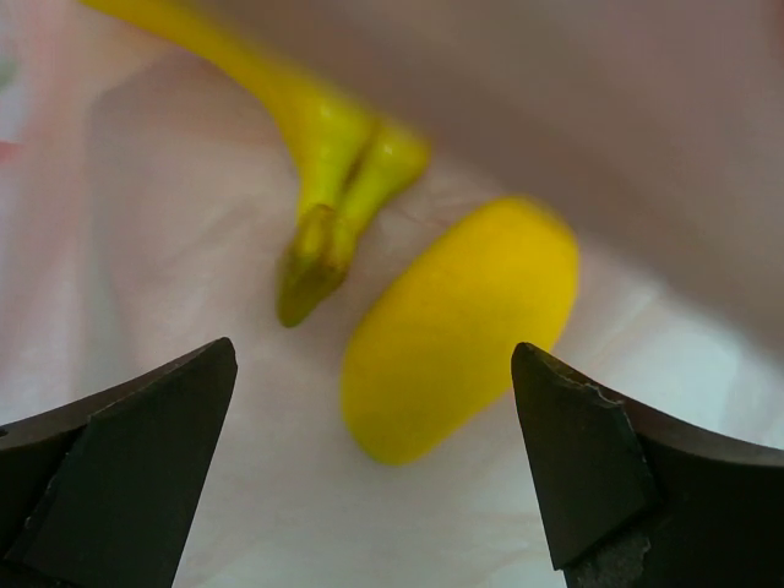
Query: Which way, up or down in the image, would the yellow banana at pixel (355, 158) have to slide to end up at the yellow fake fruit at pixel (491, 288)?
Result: down
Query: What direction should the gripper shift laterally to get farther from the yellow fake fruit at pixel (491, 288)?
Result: left
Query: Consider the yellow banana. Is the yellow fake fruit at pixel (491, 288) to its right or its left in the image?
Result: right
